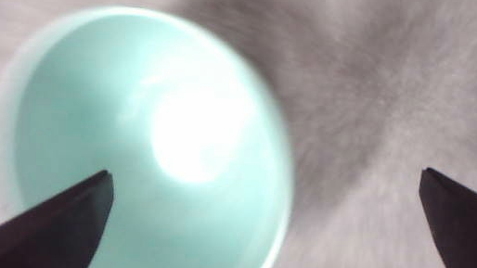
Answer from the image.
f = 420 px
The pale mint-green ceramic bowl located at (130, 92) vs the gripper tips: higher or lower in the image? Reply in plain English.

In the image, the pale mint-green ceramic bowl located at (130, 92) appears higher than the gripper tips.

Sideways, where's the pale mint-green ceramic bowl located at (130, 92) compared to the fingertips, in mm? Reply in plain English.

The lateral offset of the pale mint-green ceramic bowl located at (130, 92) from the gripper fingertips is 63 mm to the left.

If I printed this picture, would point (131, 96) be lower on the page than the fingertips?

No.

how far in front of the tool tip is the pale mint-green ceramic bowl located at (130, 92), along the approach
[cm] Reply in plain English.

The axial distance from the jaws to the pale mint-green ceramic bowl located at (130, 92) is 7.2 cm.

